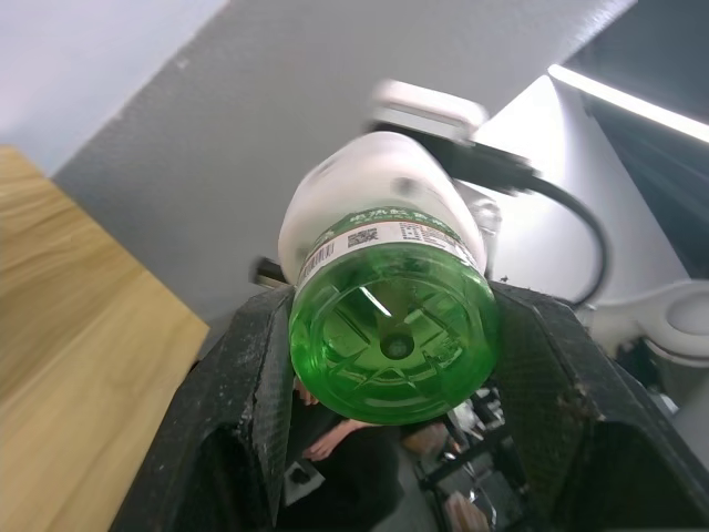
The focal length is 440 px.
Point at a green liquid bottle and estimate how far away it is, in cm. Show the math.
Location: (394, 321)
Opposite edges: (394, 207), (394, 423)
Span in the image = 423 - 207 = 216 px
Real span ≈ 4.5 cm
Depth = focal length * real span / span in the image = 440 * 4.5 / 216 = 9.2 cm
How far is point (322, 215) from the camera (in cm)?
11.6
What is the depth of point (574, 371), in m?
0.062
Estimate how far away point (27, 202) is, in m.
0.444
